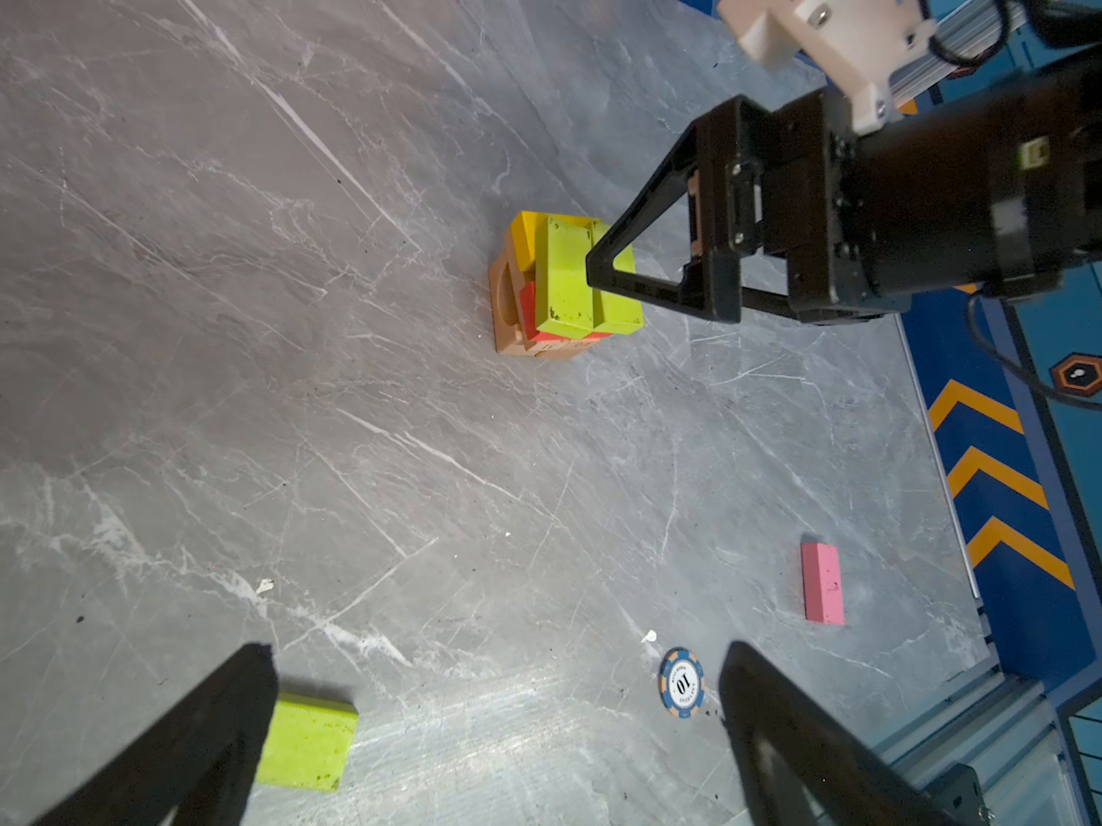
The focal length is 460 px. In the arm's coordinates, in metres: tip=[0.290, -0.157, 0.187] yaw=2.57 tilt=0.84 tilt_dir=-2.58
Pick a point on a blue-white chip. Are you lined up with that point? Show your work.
Blue-white chip: at (682, 686)
Where the gripper would land, going straight down: (350, 596)
Offset right in the image: about 0.227 m
Offset up in the image: about -0.064 m
Image right, in the arm's axes = (cos(yaw), sin(yaw)) = (cos(2.57), sin(2.57)) = (-0.841, 0.541)
Image up, in the arm's axes = (-sin(yaw), cos(yaw)) = (-0.541, -0.841)
Move = offset right * image right + offset up * image up = 0.227 * (-0.841, 0.541) + (-0.064) * (-0.541, -0.841) = (-0.156, 0.177) m
Goal = tip + move = (0.290, -0.157) + (-0.156, 0.177) = (0.134, 0.020) m
Distance to move = sqrt((-0.156)^2 + 0.177^2) = 0.236 m
Lined up (within 0.02 m)? 0.236 >= 0.02, so no
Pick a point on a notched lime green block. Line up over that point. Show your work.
Notched lime green block: at (563, 239)
Where the gripper would land, going straight down: (350, 596)
Offset right in the image: about 0.089 m
Offset up in the image: about 0.180 m
Image right, in the arm's axes = (cos(yaw), sin(yaw)) = (cos(2.57), sin(2.57)) = (-0.841, 0.541)
Image up, in the arm's axes = (-sin(yaw), cos(yaw)) = (-0.541, -0.841)
Move = offset right * image right + offset up * image up = 0.089 * (-0.841, 0.541) + 0.180 * (-0.541, -0.841) = (-0.172, -0.103) m
Goal = tip + move = (0.290, -0.157) + (-0.172, -0.103) = (0.118, -0.260) m
Distance to move = sqrt((-0.172)^2 + (-0.103)^2) = 0.200 m
Lined up before moving (within 0.02 m)? 0.200 >= 0.02, so no
